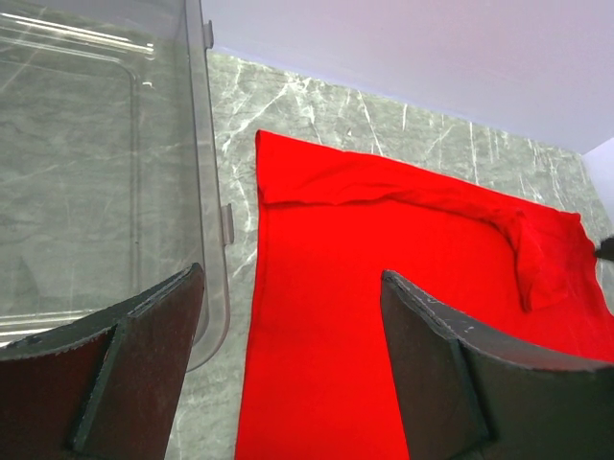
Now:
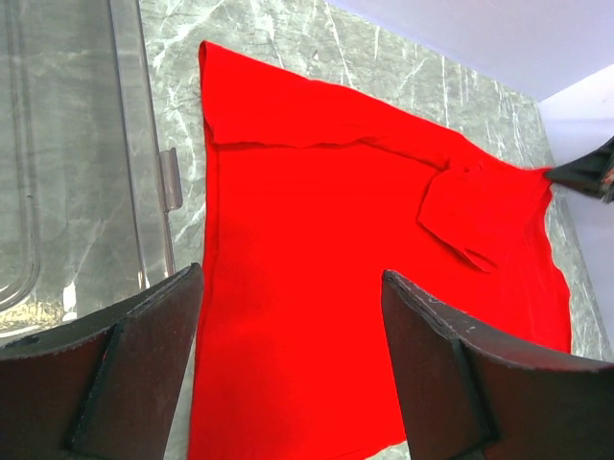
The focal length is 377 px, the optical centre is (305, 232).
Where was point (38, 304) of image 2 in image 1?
hidden
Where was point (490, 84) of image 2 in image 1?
[523, 142]
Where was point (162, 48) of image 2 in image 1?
[229, 137]
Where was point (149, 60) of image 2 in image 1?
[218, 147]
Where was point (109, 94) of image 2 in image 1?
[191, 171]
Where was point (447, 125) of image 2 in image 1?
[476, 180]
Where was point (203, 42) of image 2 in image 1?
[258, 130]
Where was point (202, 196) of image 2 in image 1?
[255, 243]
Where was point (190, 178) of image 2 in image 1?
[246, 230]
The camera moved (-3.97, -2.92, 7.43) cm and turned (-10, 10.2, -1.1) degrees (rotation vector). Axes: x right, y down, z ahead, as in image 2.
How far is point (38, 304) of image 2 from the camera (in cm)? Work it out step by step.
Same point in image 1: hidden, so can't triangulate
Estimated depth ≈ 23.3 cm
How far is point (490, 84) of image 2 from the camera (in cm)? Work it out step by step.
Same point in image 1: (523, 142)
Lens distortion: small
Corrected for the turn = (523, 142) rotated by (10, -10.2, 1.1) degrees = (452, 83)
Disparity in x = 452 − 490 = -38 px
Pixels from centre = 452 − 305 = 147 px
Depth = (focal length × move right − pixels from centre × move ahead) ÷ disparity = (377 × (-3.97) − 147 × 7.43) ÷ (-38) = (-1496.69 − 1092.21) ÷ (-38) = -2588.9 ÷ (-38) = 68.1 cm
